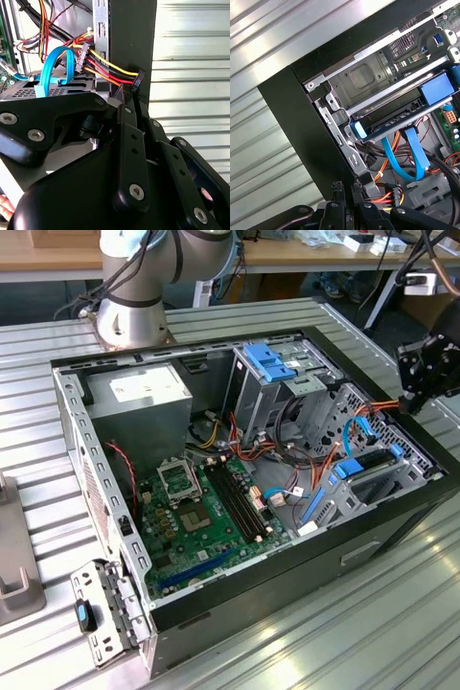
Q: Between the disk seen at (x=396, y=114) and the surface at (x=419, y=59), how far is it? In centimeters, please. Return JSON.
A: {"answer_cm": 10.1}
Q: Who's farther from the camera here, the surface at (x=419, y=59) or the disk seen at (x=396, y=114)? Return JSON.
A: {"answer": "surface at (x=419, y=59)"}
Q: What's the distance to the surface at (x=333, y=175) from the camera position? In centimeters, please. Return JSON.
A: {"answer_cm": 17.8}
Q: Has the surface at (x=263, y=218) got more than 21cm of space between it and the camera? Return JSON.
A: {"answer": true}
